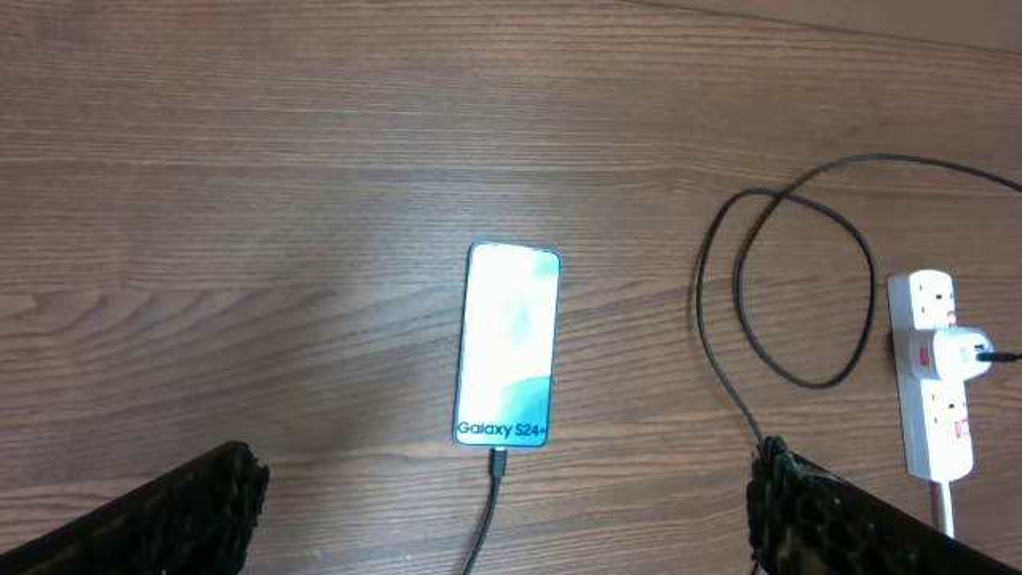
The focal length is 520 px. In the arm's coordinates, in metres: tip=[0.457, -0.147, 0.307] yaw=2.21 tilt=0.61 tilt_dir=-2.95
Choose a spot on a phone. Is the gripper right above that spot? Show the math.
Phone: at (510, 345)
Spot straight below the gripper: (389, 367)
Offset right in the picture ≈ 0.092 m
Offset up in the picture ≈ 0.018 m
Picture right, in the arm's axes = (cos(yaw), sin(yaw)) = (cos(2.21), sin(2.21)) = (-0.597, 0.803)
Picture up, in the arm's axes = (-sin(yaw), cos(yaw)) = (-0.803, -0.597)
Move = offset right * picture right + offset up * picture up = 0.092 * (-0.597, 0.803) + 0.018 * (-0.803, -0.597) = (-0.069, 0.063) m
Target = tip + move = (0.457, -0.147) + (-0.069, 0.063) = (0.388, -0.084) m
Distance to move = sqrt((-0.069)^2 + 0.063^2) = 0.093 m
Lined up (within 0.02 m)? 0.093 >= 0.02, so no
